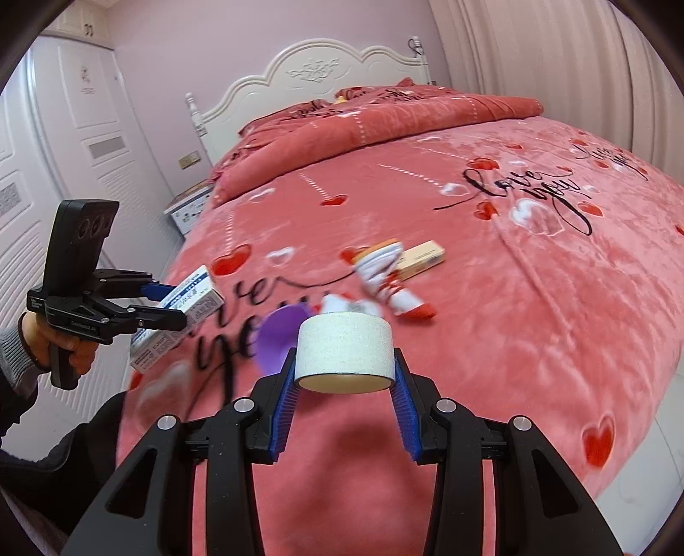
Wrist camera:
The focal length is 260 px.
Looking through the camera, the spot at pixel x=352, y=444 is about 6.8 in away.
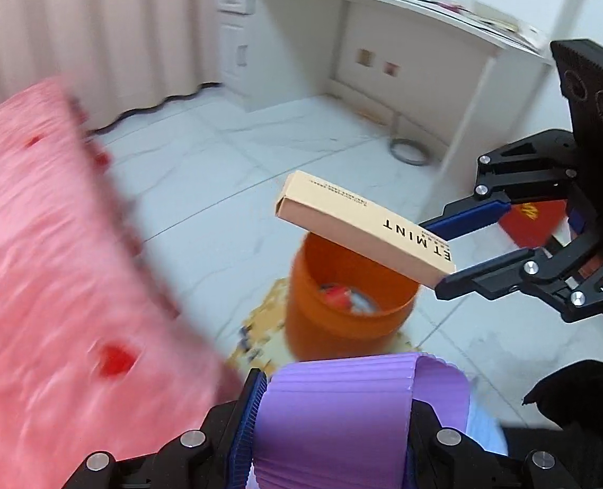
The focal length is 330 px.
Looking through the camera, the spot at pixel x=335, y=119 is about 62.7 in away.
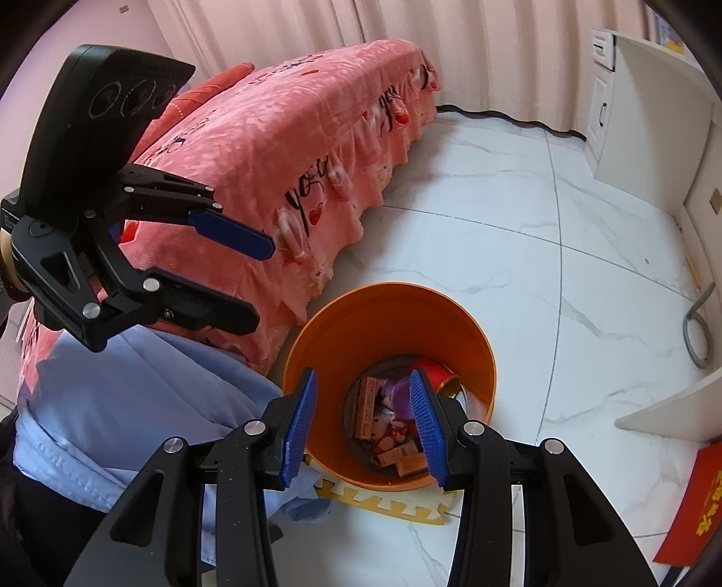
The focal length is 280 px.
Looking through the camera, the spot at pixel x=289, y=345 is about 27.1 in away.
